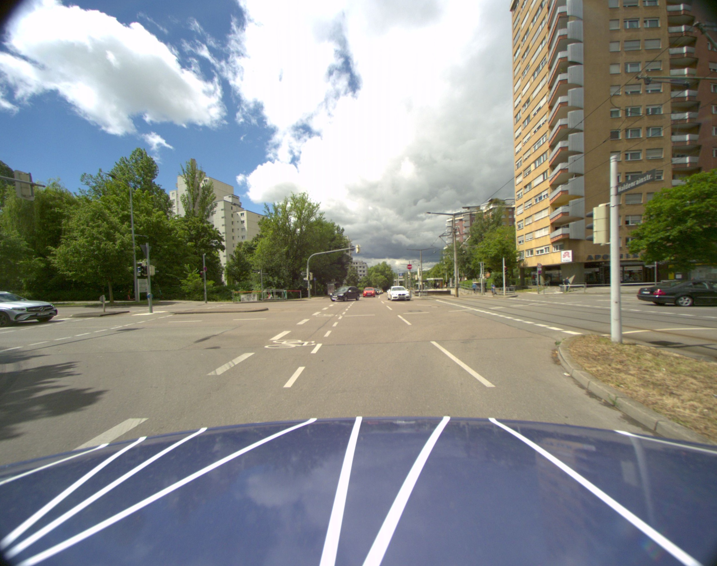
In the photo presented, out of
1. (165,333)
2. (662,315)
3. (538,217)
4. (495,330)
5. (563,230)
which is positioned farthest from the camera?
(538,217)

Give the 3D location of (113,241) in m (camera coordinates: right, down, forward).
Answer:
(-21.18, -3.53, 22.50)

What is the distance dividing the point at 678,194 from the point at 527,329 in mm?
28981

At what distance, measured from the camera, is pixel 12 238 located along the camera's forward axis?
21123 mm

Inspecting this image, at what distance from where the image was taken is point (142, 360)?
6.40m

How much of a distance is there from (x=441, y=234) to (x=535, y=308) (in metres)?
14.9

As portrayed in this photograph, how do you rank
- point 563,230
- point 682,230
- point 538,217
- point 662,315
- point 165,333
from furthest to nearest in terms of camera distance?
point 538,217 > point 563,230 > point 682,230 > point 662,315 > point 165,333

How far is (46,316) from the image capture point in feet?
42.7

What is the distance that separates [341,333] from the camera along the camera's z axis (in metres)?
9.13

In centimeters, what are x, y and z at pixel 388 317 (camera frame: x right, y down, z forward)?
(147, 172, 1266)

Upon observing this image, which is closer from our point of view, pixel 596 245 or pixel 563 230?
pixel 596 245

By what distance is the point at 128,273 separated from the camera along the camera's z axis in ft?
75.2

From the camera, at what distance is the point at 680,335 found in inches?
286

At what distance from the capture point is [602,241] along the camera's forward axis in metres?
5.57

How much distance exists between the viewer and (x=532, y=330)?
8.43 meters

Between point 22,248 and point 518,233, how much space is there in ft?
210

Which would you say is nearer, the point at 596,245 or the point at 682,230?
the point at 596,245

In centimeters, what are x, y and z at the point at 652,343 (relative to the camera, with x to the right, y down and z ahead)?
(732, 151, 640)

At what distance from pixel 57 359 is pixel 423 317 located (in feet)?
40.6

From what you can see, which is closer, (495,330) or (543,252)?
(495,330)

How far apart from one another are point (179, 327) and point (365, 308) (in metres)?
10.6

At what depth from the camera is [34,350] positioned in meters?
7.81

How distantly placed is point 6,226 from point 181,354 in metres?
35.8
